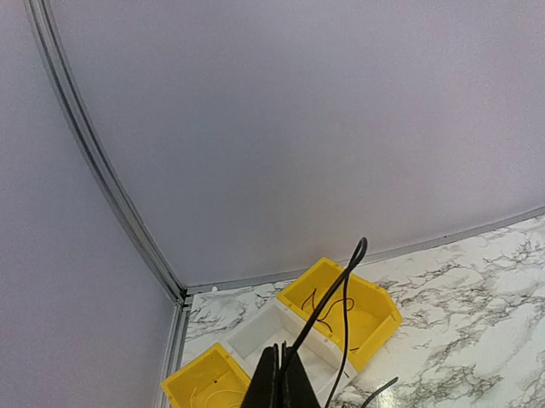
Pick the farther one: the spot at (78,101) or the spot at (455,157).
Answer: The spot at (455,157)
Could you estimate how far the spot at (469,216) is from the camera (cm)?
Answer: 55.9 centimetres
Please give distance of the spot at (186,169) from the spot at (230,168). Use cm.
Answer: 7.8 centimetres
Please give distance of the spot at (507,243) from the spot at (429,303). Use cm.
Answer: 25.8 centimetres
Give me the range from the camera to the spot at (429,303). Use cm.
Answer: 46.1 centimetres
